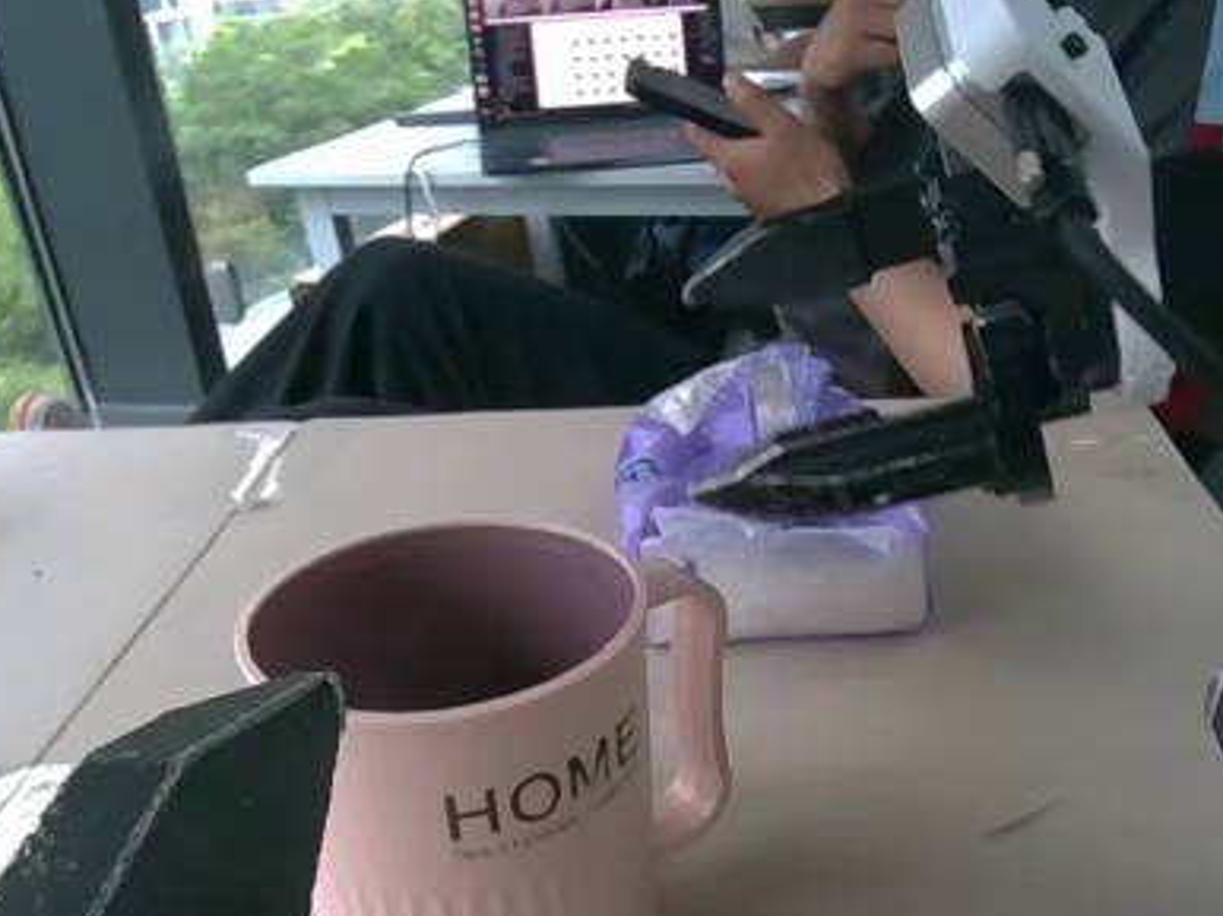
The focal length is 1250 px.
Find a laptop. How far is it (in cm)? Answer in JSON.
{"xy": [562, 7], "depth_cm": 102.7}
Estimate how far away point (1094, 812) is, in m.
0.328
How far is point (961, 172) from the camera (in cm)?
29.3
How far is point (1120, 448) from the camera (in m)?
0.539
